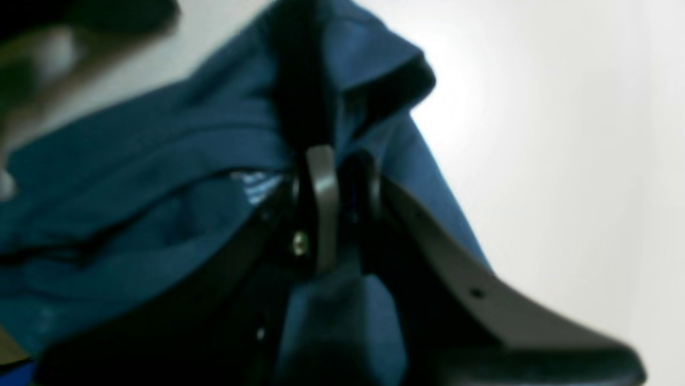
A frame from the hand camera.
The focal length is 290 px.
Q1. please estimate depth for point (578,73)
No need to be exact.
A1. 0.17 m

Q2. Is point (82,59) located more distant from the camera compared to point (541,51)? (yes/no)
A2. no

Q3. point (614,136) vs point (51,94), which is further away
A3. point (614,136)

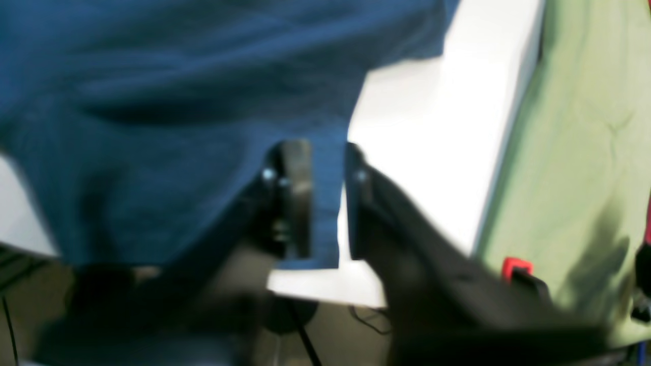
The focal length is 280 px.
Q4. please estimate depth for point (610,22)
No need to be exact.
A4. 0.27 m

Q5. Is point (456,63) located more distant from the camera compared to point (599,27)? (yes/no)
A5. no

Q6. point (504,116) vs point (116,151), which is further away
A6. point (504,116)

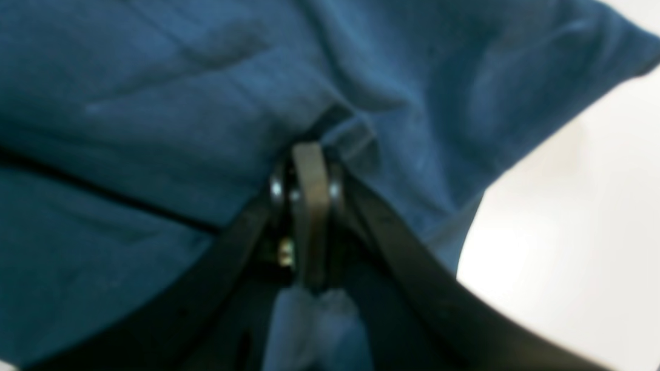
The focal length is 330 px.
Q7. please estimate depth for point (188,281)
No need to be exact.
A7. 0.06 m

Q8. point (243,223) vs point (191,284), which is further away
A8. point (243,223)

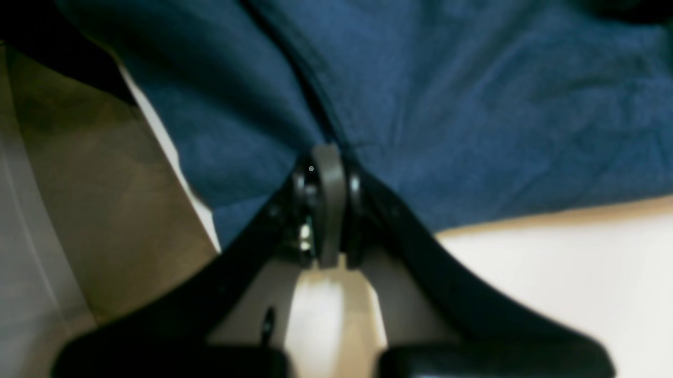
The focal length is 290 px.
Q9. please estimate depth for point (634,339)
No need to be exact.
A9. 0.13 m

Q10. point (284,156) vs point (59,184), which is further away
A10. point (59,184)

